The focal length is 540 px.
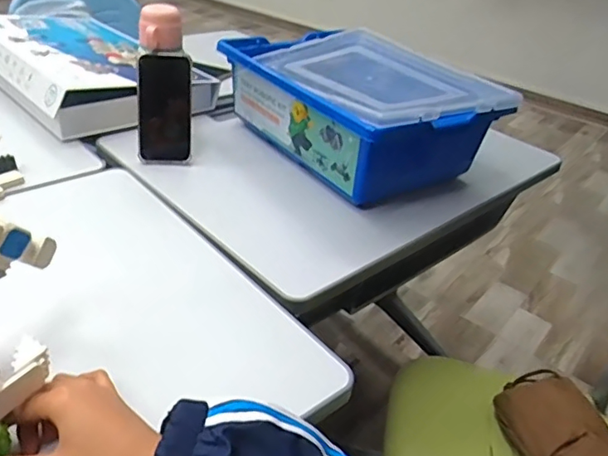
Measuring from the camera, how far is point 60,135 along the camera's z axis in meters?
0.823

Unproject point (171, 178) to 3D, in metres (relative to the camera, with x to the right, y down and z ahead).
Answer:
(-0.203, -0.076, 0.812)

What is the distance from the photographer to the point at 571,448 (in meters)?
0.738

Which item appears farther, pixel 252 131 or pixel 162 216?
pixel 252 131

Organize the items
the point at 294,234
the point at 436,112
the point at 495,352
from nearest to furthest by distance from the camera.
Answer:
the point at 436,112 → the point at 294,234 → the point at 495,352

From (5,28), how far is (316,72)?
65.6cm

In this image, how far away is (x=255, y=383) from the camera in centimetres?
58.6

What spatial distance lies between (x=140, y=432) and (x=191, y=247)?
11.76 inches

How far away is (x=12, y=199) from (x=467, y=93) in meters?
0.648

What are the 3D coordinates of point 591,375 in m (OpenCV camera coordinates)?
(0.701, 0.362, 1.374)

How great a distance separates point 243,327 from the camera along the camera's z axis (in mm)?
609

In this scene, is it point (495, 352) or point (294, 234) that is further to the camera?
point (495, 352)

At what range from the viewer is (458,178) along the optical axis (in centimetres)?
87.8

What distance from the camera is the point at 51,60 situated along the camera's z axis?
91.5 centimetres

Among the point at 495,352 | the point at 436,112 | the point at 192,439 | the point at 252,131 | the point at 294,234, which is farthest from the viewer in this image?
the point at 495,352

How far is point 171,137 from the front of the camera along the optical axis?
809mm

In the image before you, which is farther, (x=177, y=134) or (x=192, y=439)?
(x=177, y=134)

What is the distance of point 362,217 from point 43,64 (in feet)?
1.972

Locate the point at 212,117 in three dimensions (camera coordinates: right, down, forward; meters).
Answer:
(-0.168, -0.204, 0.981)

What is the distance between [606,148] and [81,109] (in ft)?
8.201

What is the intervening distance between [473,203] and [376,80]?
0.841 ft

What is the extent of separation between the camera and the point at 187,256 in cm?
66.0

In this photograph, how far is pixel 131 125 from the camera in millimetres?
804
